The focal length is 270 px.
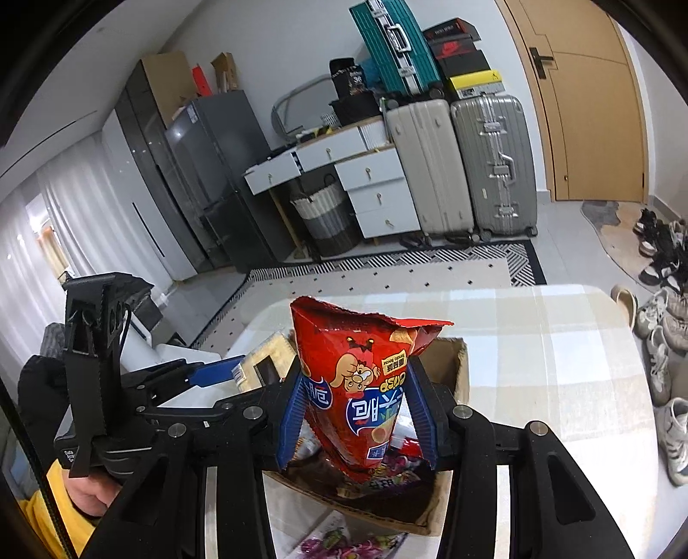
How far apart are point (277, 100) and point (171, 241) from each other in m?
2.077

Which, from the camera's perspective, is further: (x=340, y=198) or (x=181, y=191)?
(x=181, y=191)

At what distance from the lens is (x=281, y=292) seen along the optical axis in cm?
174.7

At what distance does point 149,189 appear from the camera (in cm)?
214.3

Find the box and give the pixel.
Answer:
(408, 517)

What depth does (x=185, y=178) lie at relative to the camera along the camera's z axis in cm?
188.9

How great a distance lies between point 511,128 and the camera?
35.46 inches

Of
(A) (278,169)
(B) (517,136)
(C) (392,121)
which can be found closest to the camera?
(B) (517,136)

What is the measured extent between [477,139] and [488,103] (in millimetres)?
206

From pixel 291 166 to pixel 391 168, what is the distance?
64.4 centimetres

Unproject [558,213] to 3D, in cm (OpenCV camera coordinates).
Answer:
(135.9, -57.2, 132.0)

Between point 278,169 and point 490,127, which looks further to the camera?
point 278,169

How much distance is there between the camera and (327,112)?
161.9cm

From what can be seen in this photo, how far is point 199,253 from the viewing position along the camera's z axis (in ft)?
8.535

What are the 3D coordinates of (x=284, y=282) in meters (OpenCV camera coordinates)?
(-0.517, -0.113, 1.847)

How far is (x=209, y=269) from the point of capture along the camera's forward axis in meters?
2.743

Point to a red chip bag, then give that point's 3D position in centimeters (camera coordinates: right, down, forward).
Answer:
[361, 379], at (0.2, 3.2, 10.0)

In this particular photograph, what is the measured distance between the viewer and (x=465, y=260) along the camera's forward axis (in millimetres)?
1262

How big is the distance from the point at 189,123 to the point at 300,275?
1.618 metres
